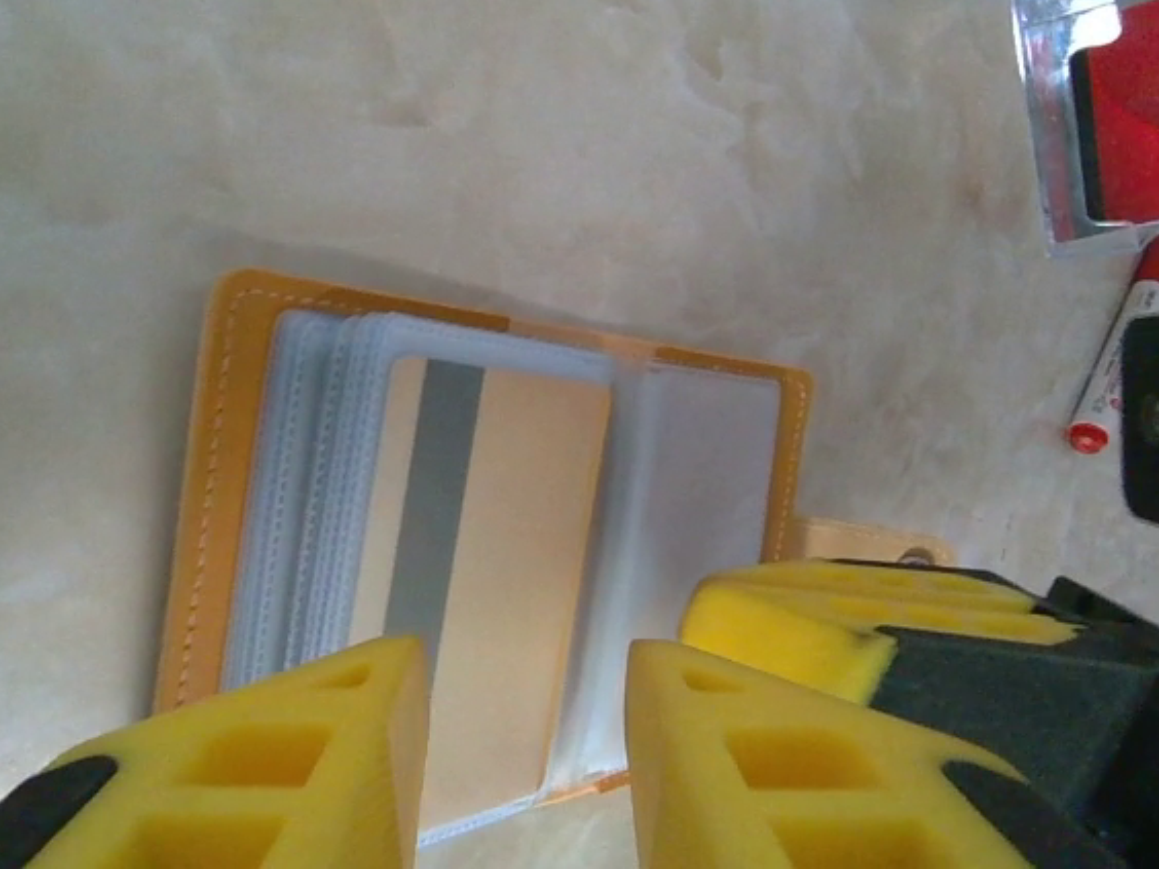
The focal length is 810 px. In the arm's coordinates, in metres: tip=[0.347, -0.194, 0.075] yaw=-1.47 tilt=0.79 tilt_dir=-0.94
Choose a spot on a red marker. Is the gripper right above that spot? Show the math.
Red marker: pixel (1094, 426)
Where the gripper would land: (333, 576)
Offset right in the image ≈ 0.373 m
Offset up in the image ≈ -0.008 m (measured parallel to the ground, though from here the point appears above the landing spot)
Image right, in the arm's axes = (cos(yaw), sin(yaw)) = (cos(-1.47), sin(-1.47)) = (0.101, -0.995)
Image up, in the arm's axes = (-sin(yaw), cos(yaw)) = (0.995, 0.101)
Move = offset right * image right + offset up * image up = 0.373 * (0.101, -0.995) + (-0.008) * (0.995, 0.101) = (0.030, -0.372) m
New position = tip + move = (0.347, -0.194) + (0.030, -0.372) = (0.377, -0.566) m
Length of the move = sqrt(0.030^2 + (-0.372)^2) = 0.373 m
Lined up (within 0.02 m)? 0.373 >= 0.02, so no
